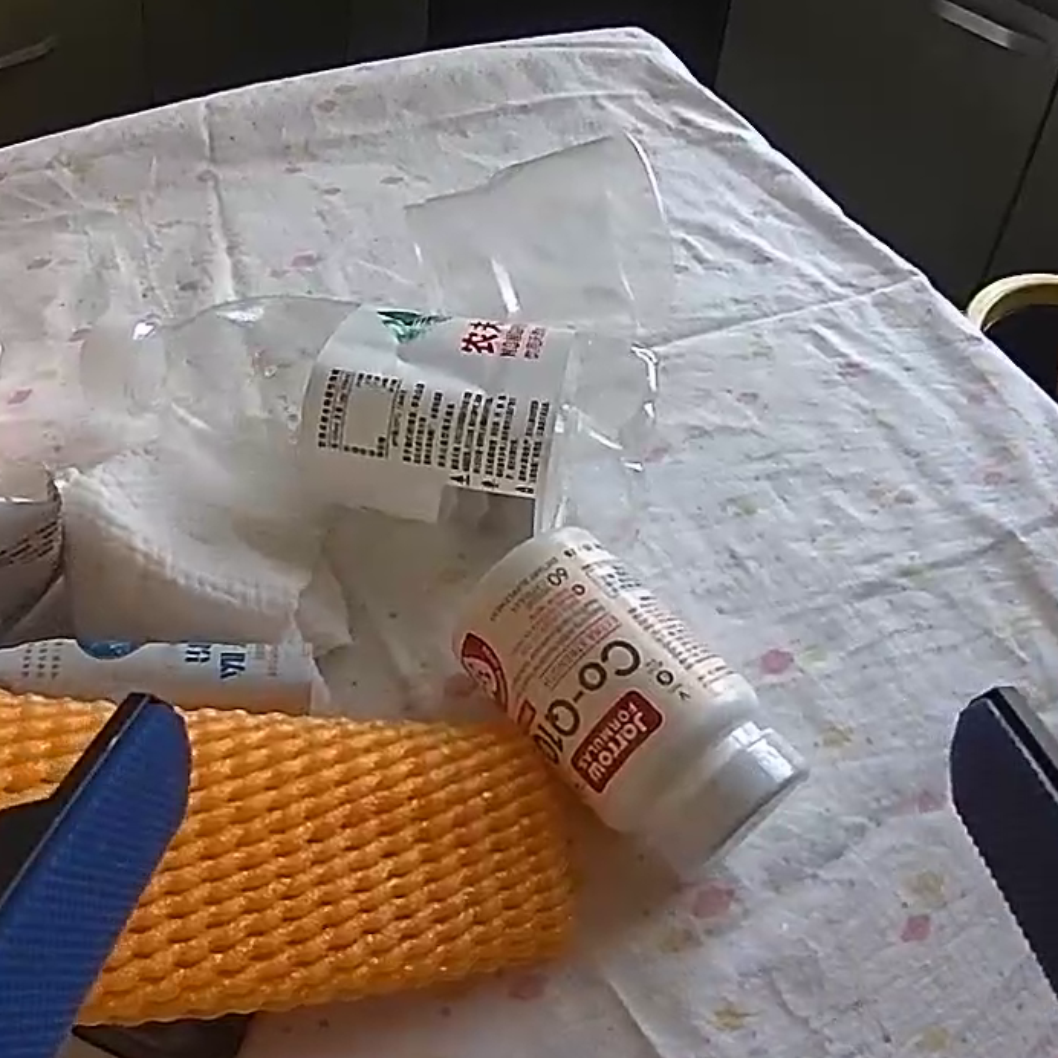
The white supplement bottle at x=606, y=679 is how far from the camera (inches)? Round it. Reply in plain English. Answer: The range from the camera to the white supplement bottle at x=606, y=679 is 8 inches.
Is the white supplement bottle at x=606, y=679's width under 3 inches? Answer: Yes
